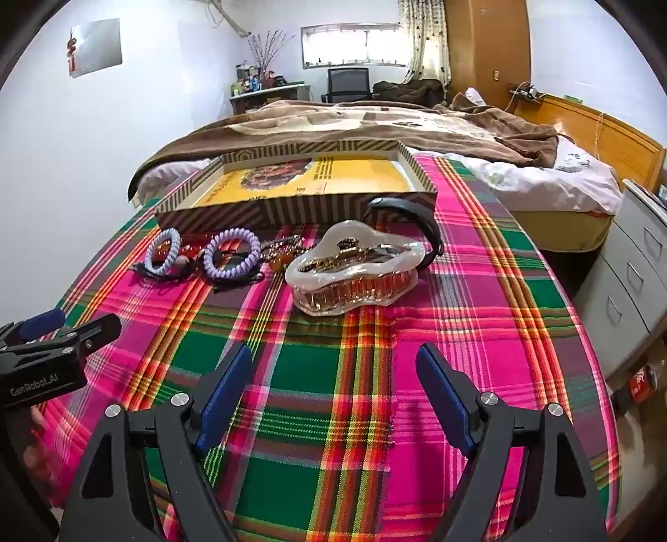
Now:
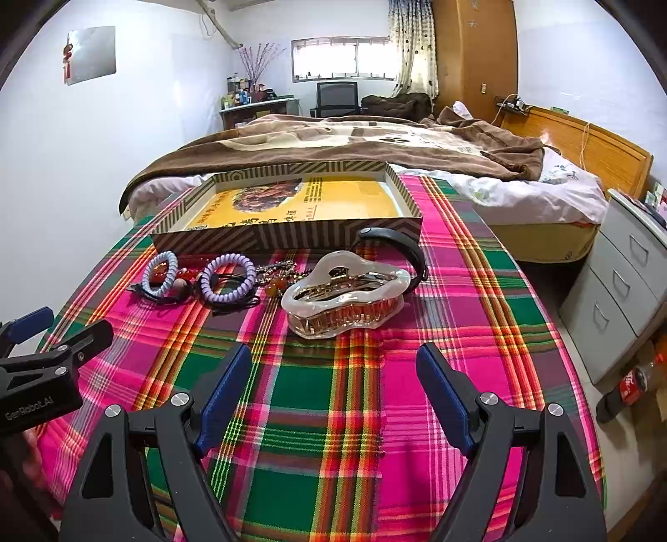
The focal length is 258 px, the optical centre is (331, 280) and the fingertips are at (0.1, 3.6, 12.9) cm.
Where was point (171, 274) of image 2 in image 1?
[174, 251]
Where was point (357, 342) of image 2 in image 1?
[367, 319]
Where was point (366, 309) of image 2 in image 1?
[377, 284]
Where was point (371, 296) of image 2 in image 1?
[382, 268]
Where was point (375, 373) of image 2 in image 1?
[386, 354]
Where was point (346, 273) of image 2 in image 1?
[356, 246]
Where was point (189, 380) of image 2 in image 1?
[187, 359]
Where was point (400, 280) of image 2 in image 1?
[414, 252]
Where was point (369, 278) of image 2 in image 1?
[381, 252]
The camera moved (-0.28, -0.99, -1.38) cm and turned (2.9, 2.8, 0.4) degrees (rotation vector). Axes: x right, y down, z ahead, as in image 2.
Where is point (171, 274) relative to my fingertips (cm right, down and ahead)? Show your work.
Match in image 1: (174, 251)
Lens distortion: large, but it mostly cancels out here
Corrected for the turn = (174, 251) rotated by (-2.9, -2.8, -0.4) degrees = (157, 265)
Parallax in x = 157 - 171 = -14 px
Pixels from centre = 157 - 331 = -174 px
Depth = (focal length * move right - pixels from centre * move ahead) / parallax = (258 * (-0.28) - (-174) * (-1.38)) / (-14) = (-72.24 - 240.12) / (-14) = -312.36 / (-14) = 22.3 cm
Right of the camera ≈ -16.1 cm
Down from the camera ≈ -0.6 cm
From the fingertips = (right, down, depth) - fingertips = (-16.1, -0.6, 22.3) - (0.1, 3.6, 12.9) = (-16.2, -4.2, 9.4) cm
Between the fingers? no
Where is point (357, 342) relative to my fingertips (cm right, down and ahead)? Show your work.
Match in image 1: (367, 319)
Lens distortion: small
Corrected for the turn = (367, 319) rotated by (-2.9, -2.8, -0.4) degrees = (355, 332)
Parallax in y = 332 - 342 = -10 px
Pixels from centre = 332 - 280 = 52 px
Depth = (focal length * move down - pixels from centre * move ahead) / parallax = (258 * (-0.99) - 52 * (-1.38)) / (-10) = (-255.42 - (-71.76)) / (-10) = -183.66 / (-10) = 18.4 cm
Right of the camera = (x - centre x) * depth / focal length = (357 - 331) * 18.4 / 258 = 1.9 cm
Down from the camera = (y - centre y) * depth / focal length = (342 - 280) * 18.4 / 258 = 4.4 cm
From the fingertips = (right, down, depth) - fingertips = (1.9, 4.4, 18.4) - (0.1, 3.6, 12.9) = (1.8, 0.8, 5.5) cm
Between the fingers? no
